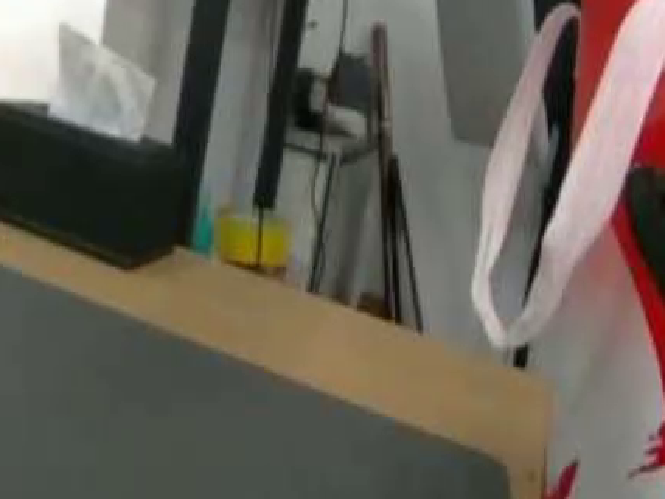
> distance from camera to the black tissue box at (84, 196)? No need to be exact. Answer in a sentence.
The camera's distance to the black tissue box at (84, 196) comes out to 0.80 m.
> From the viewpoint of this shot, is the surface at (121, 471) under 0.2 m away?
No.
> Work out how far the surface at (594, 122) is from the camera's viewpoint. No need to be exact. Answer in a sentence.
By my estimate, the surface at (594, 122) is 0.30 m from the camera.
> Straight-line distance, the black tissue box at (84, 196) to the surface at (39, 52)? No need to be exact. Answer in a sentence.
The segment joining the black tissue box at (84, 196) and the surface at (39, 52) has a length of 0.29 m.
> how far the surface at (445, 258) from the surface at (594, 122)
No need to be exact. Answer in a sentence.
The 3D distance between the surface at (445, 258) and the surface at (594, 122) comes to 3.02 m.
> quick check: the surface at (331, 476) or the surface at (39, 52) closer to cam? Answer in a sentence.
In the depth comparison of the surface at (331, 476) and the surface at (39, 52), the closer one is the surface at (331, 476).
> Estimate depth: the surface at (370, 373). No need to be exact. Answer in a sentence.
The depth of the surface at (370, 373) is 0.73 m.
